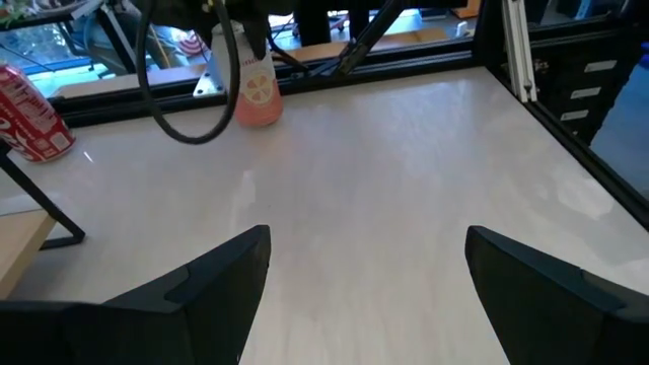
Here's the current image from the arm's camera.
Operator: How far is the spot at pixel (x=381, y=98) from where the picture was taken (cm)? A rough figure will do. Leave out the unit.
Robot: 46
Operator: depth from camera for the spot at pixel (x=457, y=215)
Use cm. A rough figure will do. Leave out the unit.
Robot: 30
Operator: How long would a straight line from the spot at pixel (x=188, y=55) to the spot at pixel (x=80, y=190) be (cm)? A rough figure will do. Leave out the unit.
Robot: 233
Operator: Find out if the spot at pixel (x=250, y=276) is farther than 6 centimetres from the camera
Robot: Yes.
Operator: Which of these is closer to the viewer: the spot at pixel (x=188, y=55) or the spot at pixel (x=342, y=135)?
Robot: spot at pixel (x=342, y=135)
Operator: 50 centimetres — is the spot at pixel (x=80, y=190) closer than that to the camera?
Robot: Yes.
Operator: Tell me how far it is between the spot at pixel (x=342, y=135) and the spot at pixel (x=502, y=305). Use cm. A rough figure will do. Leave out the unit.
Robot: 34
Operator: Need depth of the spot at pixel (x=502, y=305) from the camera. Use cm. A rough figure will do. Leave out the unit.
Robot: 8
